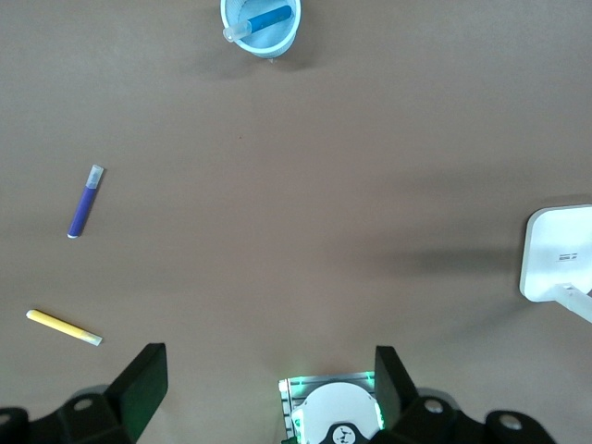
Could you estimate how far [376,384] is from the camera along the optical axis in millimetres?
144

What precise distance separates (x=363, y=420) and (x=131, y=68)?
67.7 cm

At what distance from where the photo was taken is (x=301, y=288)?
0.627 meters

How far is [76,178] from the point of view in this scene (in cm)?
56.1

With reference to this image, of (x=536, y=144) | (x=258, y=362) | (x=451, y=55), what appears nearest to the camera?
(x=451, y=55)

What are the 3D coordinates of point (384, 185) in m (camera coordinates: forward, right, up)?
(0.567, 0.136, 0.060)

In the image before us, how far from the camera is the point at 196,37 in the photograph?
0.496 meters

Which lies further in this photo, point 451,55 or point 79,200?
point 79,200

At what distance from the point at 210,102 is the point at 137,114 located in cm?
11.1

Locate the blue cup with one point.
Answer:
(270, 43)

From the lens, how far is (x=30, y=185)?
1.851 feet

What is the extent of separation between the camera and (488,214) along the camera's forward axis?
1.915ft

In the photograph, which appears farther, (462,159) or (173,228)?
(173,228)

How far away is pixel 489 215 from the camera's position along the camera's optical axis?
585 millimetres

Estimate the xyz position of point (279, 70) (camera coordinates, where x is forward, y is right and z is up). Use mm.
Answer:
(511, -27, 219)

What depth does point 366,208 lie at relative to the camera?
22.82 inches

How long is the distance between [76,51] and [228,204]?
304 millimetres

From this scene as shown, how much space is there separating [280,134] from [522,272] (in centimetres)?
47.5
